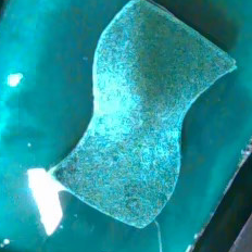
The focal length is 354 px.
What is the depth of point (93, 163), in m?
0.225
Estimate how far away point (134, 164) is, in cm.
22.6
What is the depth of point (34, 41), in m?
0.204
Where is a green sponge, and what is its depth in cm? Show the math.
Position in the image: (137, 114)
Opposite edges: (90, 206), (183, 22)
Apparent span = sqrt((183 - 90)**2 + (206 - 22)**2) = 206 px
True span ~ 13.0 cm
Depth = focal length * true span / apparent span = 354 * 13.0 / 206 = 22.3 cm
